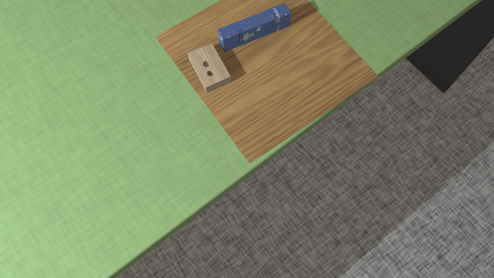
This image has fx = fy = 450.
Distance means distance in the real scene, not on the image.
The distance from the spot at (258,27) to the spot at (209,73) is 120 mm.
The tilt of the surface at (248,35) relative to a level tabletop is 90 degrees.
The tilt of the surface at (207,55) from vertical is 90 degrees.
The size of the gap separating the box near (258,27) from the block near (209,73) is 16 mm.
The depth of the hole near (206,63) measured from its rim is 6 mm.
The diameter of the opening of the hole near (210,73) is 11 mm.
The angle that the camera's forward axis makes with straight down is 22 degrees.
